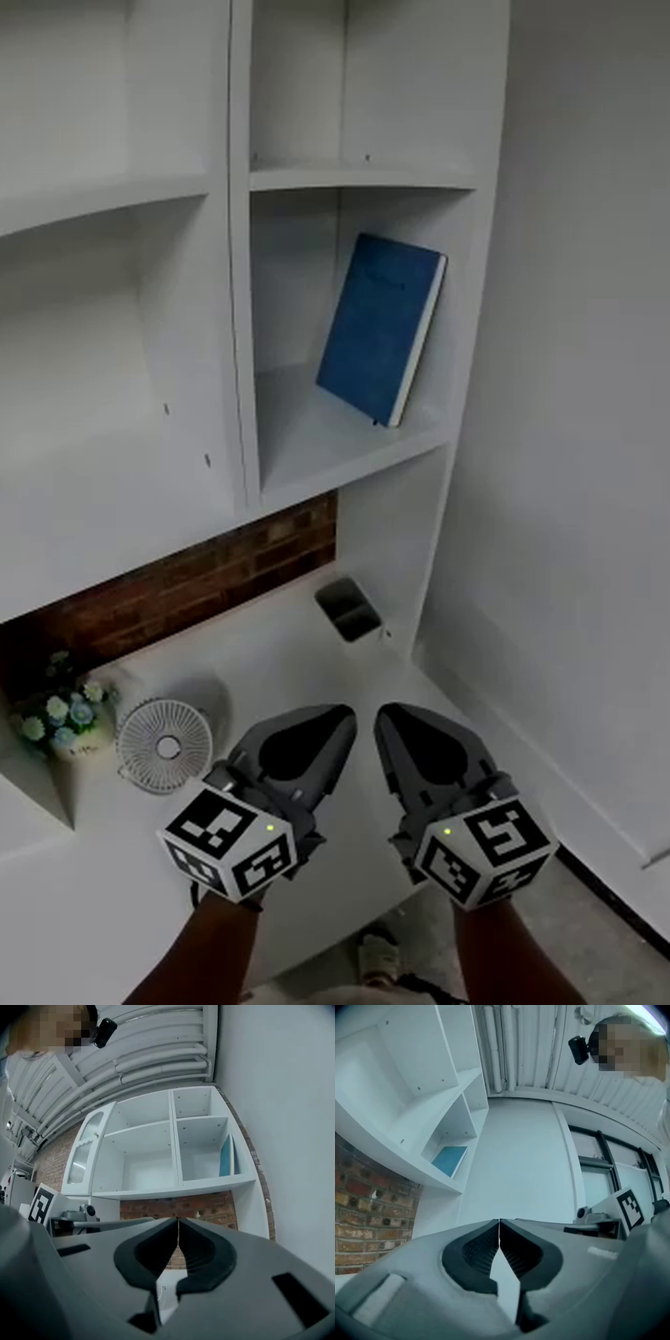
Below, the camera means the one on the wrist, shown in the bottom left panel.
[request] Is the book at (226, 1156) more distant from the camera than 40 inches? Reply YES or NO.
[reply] NO
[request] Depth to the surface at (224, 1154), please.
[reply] 17.3 inches
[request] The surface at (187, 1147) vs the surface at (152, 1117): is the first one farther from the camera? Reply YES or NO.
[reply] NO
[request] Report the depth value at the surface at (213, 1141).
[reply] 22.9 inches
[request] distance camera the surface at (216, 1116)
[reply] 15.8 inches
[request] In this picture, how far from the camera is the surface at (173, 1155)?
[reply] 15.0 inches
